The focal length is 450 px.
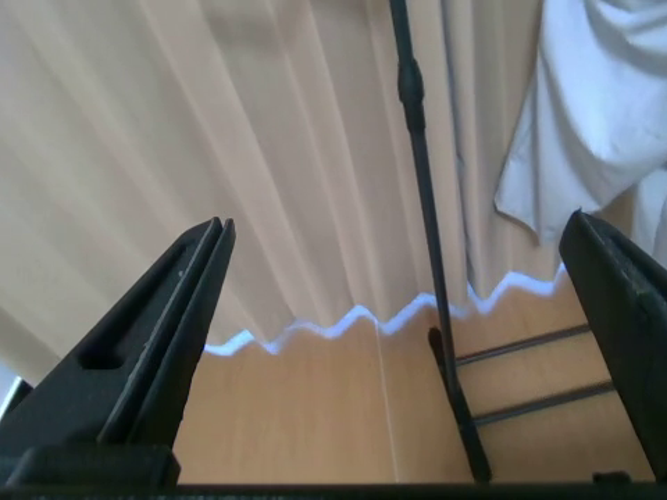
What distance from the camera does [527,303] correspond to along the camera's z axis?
1.222m

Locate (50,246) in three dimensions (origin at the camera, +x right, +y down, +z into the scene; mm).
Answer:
(-639, -8, 1076)

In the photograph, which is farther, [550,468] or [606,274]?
[550,468]

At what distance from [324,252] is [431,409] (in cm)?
46.6

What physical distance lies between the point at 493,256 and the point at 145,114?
2.831ft

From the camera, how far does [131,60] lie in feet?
2.609

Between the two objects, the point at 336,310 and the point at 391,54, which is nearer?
the point at 391,54

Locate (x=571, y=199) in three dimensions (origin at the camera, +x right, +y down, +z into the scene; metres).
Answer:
(0.456, -0.098, 0.846)

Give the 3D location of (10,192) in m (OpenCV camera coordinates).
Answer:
(-0.654, -0.117, 0.968)

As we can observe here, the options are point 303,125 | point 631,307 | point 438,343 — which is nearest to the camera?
point 631,307

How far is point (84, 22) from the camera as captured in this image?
747 millimetres

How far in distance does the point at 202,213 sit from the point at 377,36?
1.704 ft

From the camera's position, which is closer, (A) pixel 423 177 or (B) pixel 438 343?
(A) pixel 423 177

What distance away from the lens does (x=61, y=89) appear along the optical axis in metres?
0.820

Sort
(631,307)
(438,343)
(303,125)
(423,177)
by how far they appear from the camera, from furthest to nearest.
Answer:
(438,343), (303,125), (423,177), (631,307)

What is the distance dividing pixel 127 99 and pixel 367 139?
44.3cm

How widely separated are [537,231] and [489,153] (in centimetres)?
21.9

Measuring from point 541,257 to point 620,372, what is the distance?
1131 mm

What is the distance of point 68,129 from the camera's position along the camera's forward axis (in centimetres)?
87.1

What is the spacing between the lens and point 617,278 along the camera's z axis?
134mm

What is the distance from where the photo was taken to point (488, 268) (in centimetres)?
118.2

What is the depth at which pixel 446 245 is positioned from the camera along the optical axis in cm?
110.5

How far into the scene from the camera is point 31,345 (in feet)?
4.434
